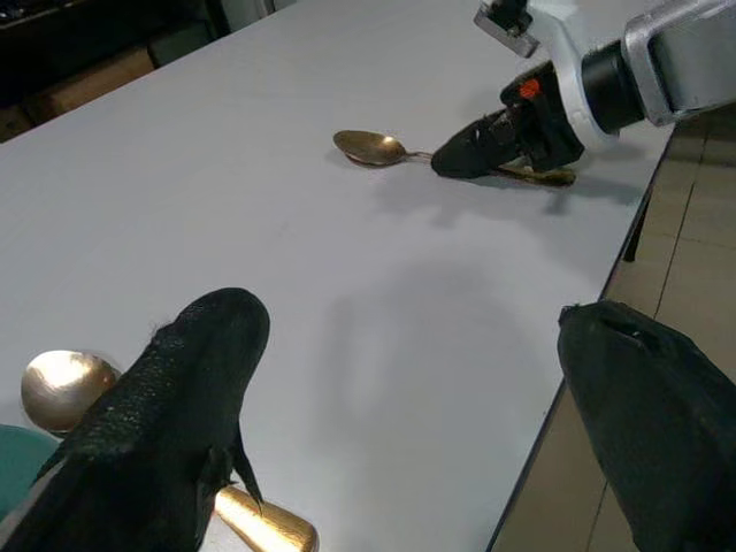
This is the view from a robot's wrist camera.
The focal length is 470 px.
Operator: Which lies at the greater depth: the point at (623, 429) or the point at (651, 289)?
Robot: The point at (651, 289).
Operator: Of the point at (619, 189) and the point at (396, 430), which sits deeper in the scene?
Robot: The point at (619, 189).
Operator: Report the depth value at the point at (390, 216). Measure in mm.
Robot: Around 313 mm.
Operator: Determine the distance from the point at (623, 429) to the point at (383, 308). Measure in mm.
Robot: Around 183 mm.
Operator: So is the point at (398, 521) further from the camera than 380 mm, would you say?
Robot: No.
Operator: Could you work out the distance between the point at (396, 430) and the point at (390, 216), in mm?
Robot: Around 151 mm.
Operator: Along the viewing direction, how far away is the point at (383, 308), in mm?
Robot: Around 257 mm.
